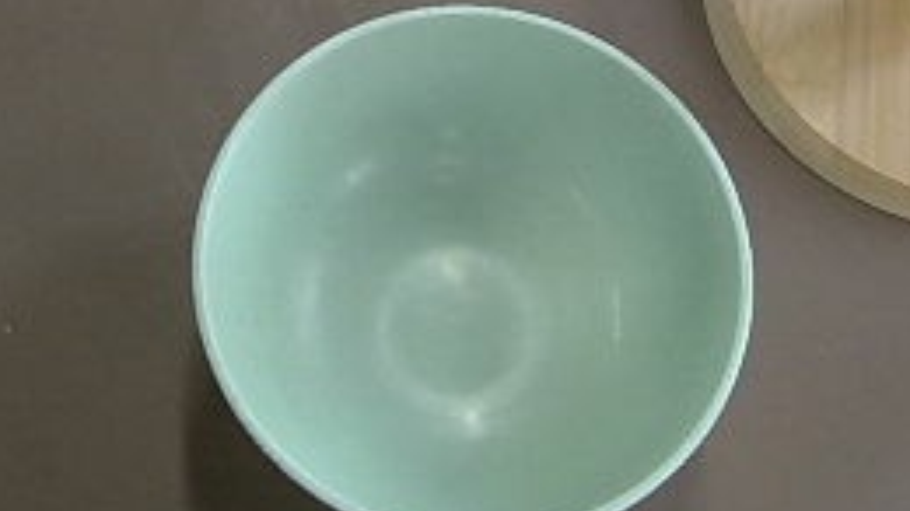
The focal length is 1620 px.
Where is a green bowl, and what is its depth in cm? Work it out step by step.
Location: (470, 288)
Edge pixels: (194, 278), (750, 278)
Size in pixels = 750 − 194 = 556 px
Actual size ≈ 13.3 cm
Distance from the camera = focal length × actual size ÷ size in pixels = 1620 × 13.3 ÷ 556 = 38.8 cm
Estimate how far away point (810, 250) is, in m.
0.45
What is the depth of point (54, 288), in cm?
43.9
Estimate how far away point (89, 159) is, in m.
0.45
